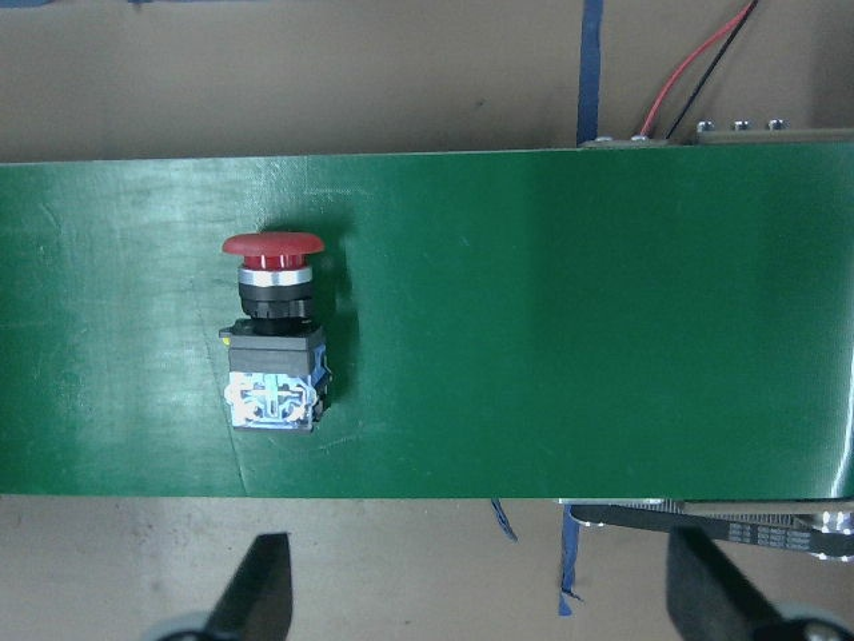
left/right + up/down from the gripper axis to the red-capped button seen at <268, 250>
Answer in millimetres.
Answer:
left: 77 / up: 75
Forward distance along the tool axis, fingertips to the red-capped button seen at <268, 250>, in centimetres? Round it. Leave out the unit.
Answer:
10
